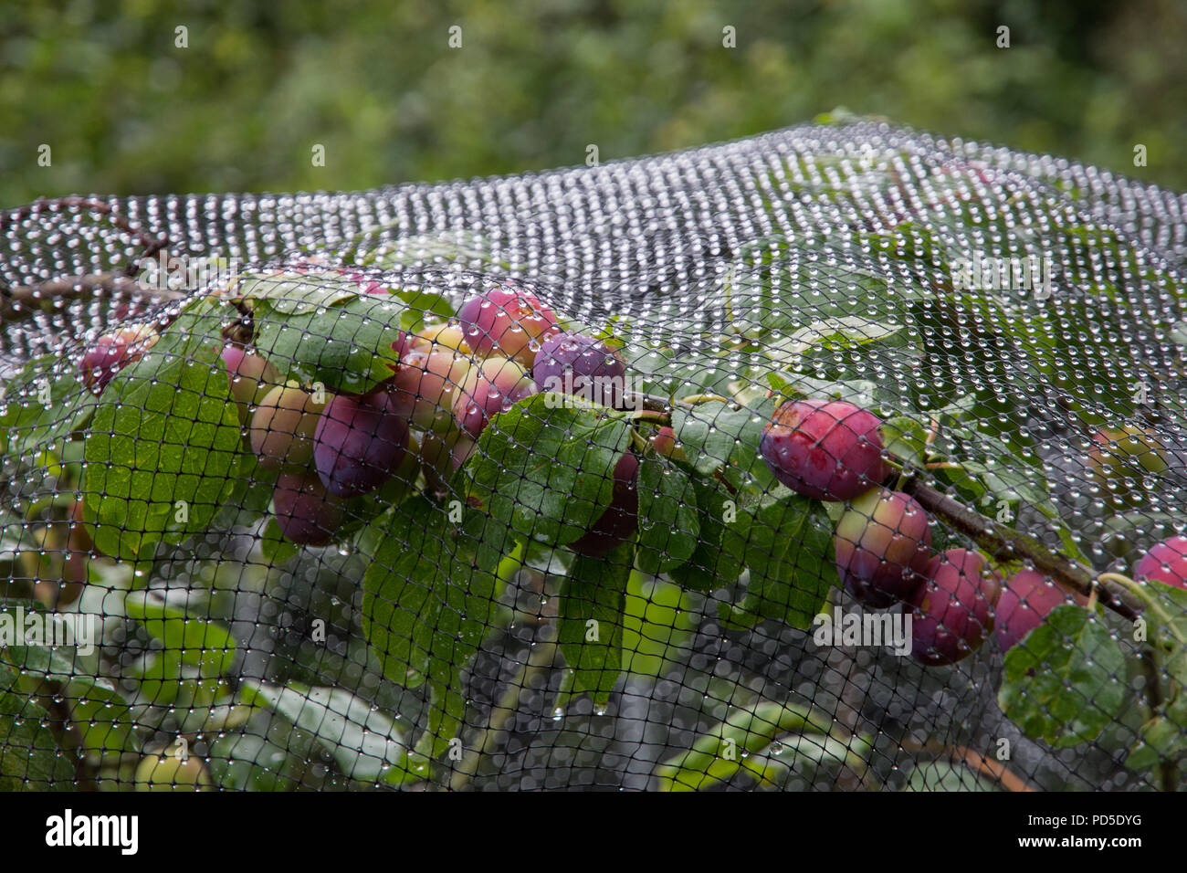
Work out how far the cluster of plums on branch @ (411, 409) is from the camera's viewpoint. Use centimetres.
49.1
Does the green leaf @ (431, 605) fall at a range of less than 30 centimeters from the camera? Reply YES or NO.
NO
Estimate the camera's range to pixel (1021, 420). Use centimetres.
50.9
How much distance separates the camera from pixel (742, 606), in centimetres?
47.3
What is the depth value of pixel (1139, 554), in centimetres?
47.5
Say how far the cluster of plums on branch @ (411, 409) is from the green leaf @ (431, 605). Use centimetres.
6.0
